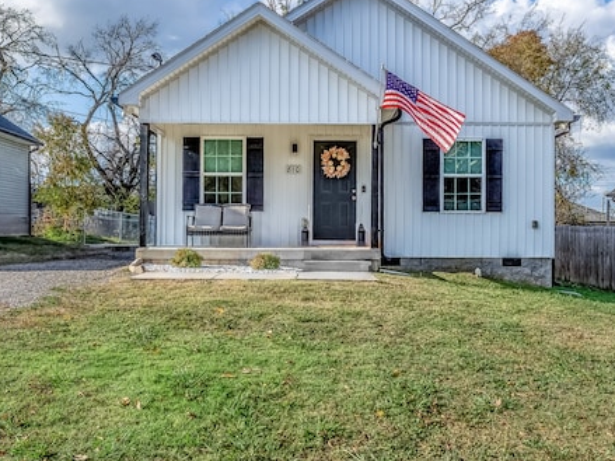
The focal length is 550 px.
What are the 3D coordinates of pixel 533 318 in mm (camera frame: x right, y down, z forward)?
(2698, 1055, 6397)

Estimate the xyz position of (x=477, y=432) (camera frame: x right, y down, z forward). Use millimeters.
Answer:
(1070, 1269, 3418)

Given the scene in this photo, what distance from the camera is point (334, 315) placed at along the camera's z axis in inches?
234

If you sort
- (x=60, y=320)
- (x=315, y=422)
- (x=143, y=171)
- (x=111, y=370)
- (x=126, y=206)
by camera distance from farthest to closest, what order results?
(x=126, y=206), (x=143, y=171), (x=60, y=320), (x=111, y=370), (x=315, y=422)

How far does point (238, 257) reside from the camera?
9219 millimetres

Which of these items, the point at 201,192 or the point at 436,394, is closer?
the point at 436,394

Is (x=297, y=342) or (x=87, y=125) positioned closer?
(x=297, y=342)

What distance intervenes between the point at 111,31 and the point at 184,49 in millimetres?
23370

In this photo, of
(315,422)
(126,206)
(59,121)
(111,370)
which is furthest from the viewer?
(126,206)

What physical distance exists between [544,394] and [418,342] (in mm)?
1343

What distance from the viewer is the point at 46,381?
160 inches

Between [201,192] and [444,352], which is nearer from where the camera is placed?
[444,352]

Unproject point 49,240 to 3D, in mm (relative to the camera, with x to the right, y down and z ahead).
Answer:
(-9124, 329, 20065)

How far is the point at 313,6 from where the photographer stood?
10790 mm

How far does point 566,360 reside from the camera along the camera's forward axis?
476 cm

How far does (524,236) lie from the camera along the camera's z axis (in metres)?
10.4

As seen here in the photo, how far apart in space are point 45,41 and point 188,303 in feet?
93.2

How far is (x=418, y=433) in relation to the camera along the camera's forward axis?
339 cm

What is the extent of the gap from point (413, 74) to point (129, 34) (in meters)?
23.4

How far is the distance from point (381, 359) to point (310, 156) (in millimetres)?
6567

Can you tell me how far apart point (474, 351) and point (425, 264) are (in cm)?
566

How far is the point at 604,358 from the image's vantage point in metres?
4.94

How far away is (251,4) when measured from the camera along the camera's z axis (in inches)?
352
